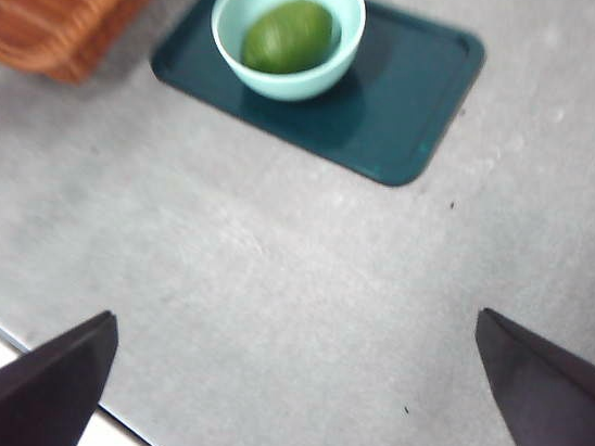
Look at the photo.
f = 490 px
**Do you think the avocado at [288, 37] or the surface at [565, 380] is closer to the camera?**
The surface at [565, 380] is closest.

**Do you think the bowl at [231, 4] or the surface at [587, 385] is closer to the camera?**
The surface at [587, 385] is closest.

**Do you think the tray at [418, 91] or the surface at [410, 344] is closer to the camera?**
The surface at [410, 344] is closest.

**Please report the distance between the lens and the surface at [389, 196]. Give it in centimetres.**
I'd estimate 38.0 cm.

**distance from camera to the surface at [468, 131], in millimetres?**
That's 395 mm.

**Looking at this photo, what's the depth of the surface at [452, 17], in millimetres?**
Approximately 440 mm.

